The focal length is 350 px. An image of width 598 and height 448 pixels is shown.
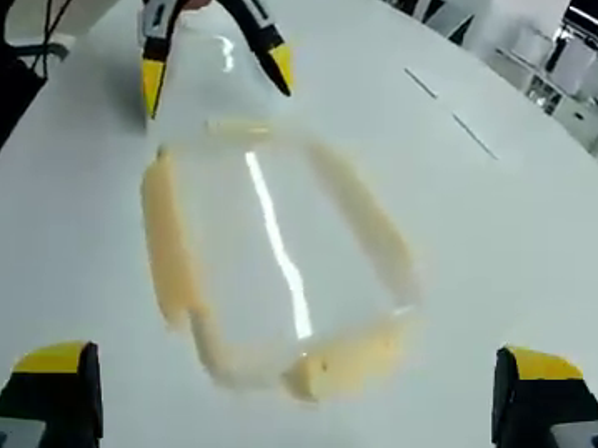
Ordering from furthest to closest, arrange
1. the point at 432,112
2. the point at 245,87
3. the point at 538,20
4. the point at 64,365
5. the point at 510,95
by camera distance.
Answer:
1. the point at 538,20
2. the point at 510,95
3. the point at 432,112
4. the point at 245,87
5. the point at 64,365

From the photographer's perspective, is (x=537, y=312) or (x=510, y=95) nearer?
(x=537, y=312)

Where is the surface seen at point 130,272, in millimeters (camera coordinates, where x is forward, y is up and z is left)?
(184, -29, 95)

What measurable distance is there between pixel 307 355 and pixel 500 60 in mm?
3309

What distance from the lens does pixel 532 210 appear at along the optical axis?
37.0cm

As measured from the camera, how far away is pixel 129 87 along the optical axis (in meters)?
0.320

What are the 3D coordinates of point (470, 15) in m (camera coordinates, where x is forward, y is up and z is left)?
(1.562, 1.158, -0.982)

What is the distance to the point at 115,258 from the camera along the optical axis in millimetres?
186

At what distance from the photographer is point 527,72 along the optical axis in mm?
2477

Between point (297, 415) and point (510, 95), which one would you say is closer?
point (297, 415)

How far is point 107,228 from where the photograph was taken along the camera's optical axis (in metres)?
0.198

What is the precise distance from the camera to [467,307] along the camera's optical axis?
23.2 centimetres

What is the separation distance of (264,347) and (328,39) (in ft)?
2.088

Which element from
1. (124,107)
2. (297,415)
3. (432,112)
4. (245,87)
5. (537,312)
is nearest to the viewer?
(297,415)

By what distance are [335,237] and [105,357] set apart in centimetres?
16.8

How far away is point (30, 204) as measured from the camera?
0.621 feet

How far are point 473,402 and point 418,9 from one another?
396.7 cm

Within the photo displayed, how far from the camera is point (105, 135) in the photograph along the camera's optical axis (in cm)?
25.8

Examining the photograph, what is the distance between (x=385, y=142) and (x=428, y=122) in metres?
0.133

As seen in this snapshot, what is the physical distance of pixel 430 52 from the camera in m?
0.867

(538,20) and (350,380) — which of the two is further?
(538,20)

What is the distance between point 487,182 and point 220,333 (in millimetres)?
353

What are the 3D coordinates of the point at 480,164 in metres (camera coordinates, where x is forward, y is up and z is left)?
(0.412, 0.075, -0.238)
